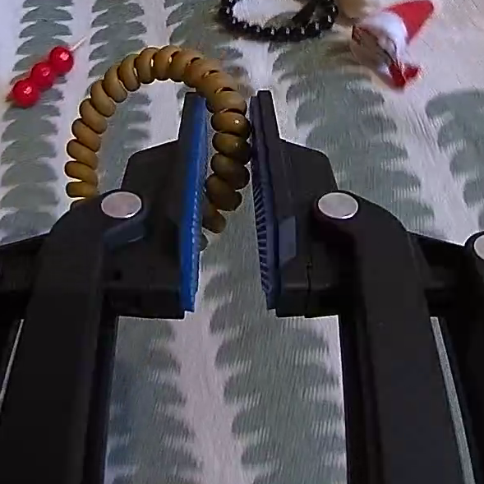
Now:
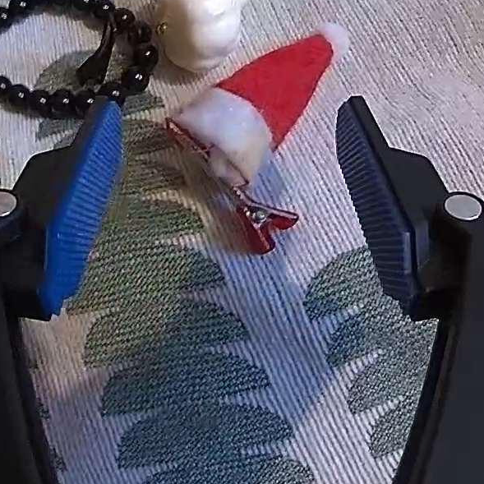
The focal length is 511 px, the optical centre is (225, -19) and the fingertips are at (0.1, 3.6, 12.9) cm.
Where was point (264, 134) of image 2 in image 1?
[404, 32]
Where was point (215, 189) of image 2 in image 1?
[376, 64]
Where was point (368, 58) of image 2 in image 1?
[452, 15]
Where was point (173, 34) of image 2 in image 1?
out of view
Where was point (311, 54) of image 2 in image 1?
[422, 7]
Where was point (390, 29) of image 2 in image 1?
[464, 1]
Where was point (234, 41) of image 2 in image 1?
[381, 0]
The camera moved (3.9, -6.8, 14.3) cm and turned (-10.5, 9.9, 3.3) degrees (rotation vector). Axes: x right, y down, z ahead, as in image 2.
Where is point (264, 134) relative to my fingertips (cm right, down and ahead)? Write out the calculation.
In image 1: (404, 32)
Lens distortion: small
Without the rotation = (404, 32) rotated by (10.5, -9.9, -3.3) degrees = (309, -70)
Shift in y = -70 - 134 = -204 px
Pixels from centre = -70 - (-19) = -51 px
Depth = (focal length * move down - pixels from centre * move ahead) / shift = (511 * (-6.8) - (-51) * 14.3) / (-204) = (-3474.8 - (-729.3)) / (-204) = -2745.5 / (-204) = 13.5 cm
Right of the camera ~ 1.1 cm
Down from the camera ~ 4.2 cm
From the fingertips = (right, down, depth) - fingertips = (1.1, 4.2, 13.5) - (0.1, 3.6, 12.9) = (1.0, 0.6, 0.6) cm
Would closing now pinch that exact spot? yes
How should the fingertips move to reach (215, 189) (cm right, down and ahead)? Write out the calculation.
In image 1: (376, 64)
Lens distortion: large, but it mostly cancels out here
Without the rotation = (376, 64) rotated by (10.5, -9.9, -3.3) degrees = (284, -38)
Shift in y = -38 - 189 = -227 px
Pixels from centre = -38 - (-19) = -19 px
Depth = (focal length * move down - pixels from centre * move ahead) / shift = (511 * (-6.8) - (-19) * 14.3) / (-227) = (-3474.8 - (-271.7)) / (-227) = -3203.1 / (-227) = 14.1 cm
Right of the camera ~ -0.3 cm
Down from the camera ~ 6.1 cm
From the fingertips = (right, down, depth) - fingertips = (-0.3, 6.1, 14.1) - (0.1, 3.6, 12.9) = (-0.4, 2.5, 1.2) cm
Would closing now pinch that exact spot? no
